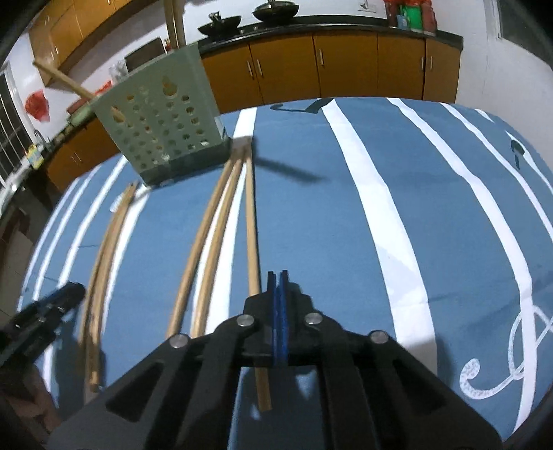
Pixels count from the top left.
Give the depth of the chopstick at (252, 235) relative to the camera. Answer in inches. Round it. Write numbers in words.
six inches
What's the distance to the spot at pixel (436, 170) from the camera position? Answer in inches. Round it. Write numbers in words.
seven inches
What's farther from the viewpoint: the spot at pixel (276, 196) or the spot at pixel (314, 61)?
the spot at pixel (314, 61)
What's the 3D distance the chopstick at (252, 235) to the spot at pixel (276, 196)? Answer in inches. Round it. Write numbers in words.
two inches
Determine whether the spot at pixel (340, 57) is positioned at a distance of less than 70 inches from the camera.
yes
